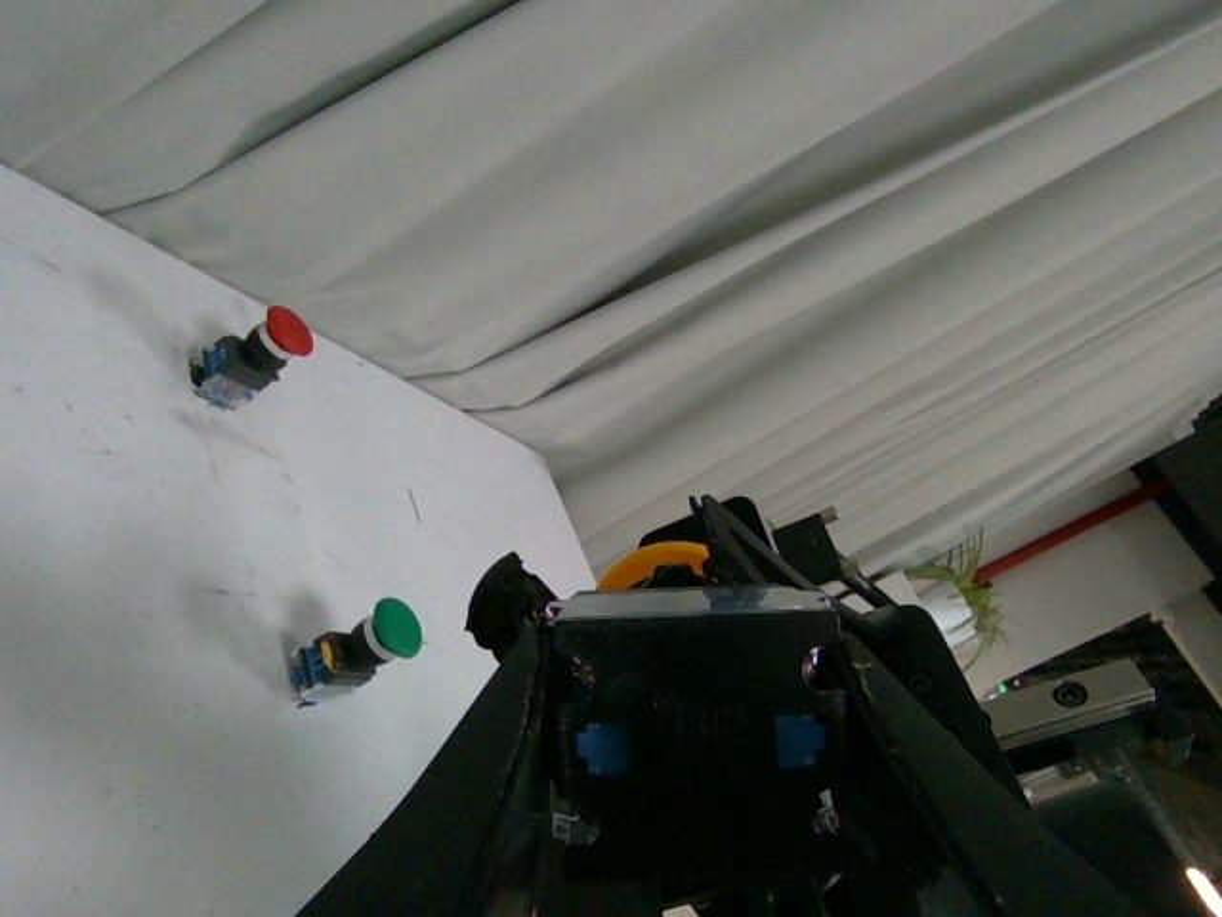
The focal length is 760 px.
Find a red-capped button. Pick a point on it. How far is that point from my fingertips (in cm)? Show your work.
Where the fingertips would meet: at (679, 629), depth ≈ 10.2 cm
Red-capped button: at (249, 358), depth ≈ 49.7 cm
Forward = object depth − fingertip depth = 49.7 − 10.2 = 39.5 cm
Right of the fingertips ≈ -24.8 cm
Down from the fingertips ≈ -9.4 cm
Total distance = √(forward² + right² + down²) = √(39.5² + (-24.8)² + (-9.4)²) = 47.6 cm
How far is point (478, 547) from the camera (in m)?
0.77
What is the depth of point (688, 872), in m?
0.08
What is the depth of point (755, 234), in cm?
75.6
